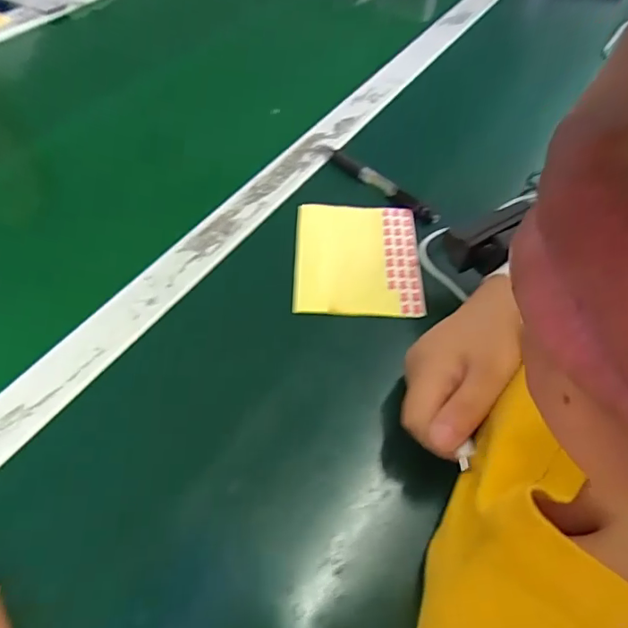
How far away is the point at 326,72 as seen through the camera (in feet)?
3.35

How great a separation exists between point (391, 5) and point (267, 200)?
23.70 inches

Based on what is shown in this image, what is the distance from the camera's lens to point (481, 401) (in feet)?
0.96

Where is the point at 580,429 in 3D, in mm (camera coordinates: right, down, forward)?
(125, 55, 246)

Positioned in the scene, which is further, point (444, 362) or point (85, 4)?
point (85, 4)

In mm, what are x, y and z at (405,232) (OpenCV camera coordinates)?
(80, -72, 457)

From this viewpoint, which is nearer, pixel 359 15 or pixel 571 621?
pixel 571 621

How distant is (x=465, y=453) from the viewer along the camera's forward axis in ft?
0.98

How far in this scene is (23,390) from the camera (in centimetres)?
34.8

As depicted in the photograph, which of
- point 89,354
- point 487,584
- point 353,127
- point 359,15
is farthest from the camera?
point 359,15

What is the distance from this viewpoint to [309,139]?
1.717 ft

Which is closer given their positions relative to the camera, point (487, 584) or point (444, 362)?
point (487, 584)

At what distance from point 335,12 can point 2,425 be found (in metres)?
0.82

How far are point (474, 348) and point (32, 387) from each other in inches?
11.33

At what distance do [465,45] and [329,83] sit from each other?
0.43 m

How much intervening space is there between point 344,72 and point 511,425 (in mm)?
927

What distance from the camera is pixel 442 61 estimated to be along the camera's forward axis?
643 millimetres

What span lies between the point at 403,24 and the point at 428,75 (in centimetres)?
38.8

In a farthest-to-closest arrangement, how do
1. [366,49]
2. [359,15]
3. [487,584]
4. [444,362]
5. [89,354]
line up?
[366,49] → [359,15] → [89,354] → [444,362] → [487,584]

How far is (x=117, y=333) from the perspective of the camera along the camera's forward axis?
0.38m

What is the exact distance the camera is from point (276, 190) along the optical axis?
48.0cm

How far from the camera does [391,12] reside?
89.0 cm

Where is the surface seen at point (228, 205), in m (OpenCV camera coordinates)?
(-0.076, -0.096, 0.463)
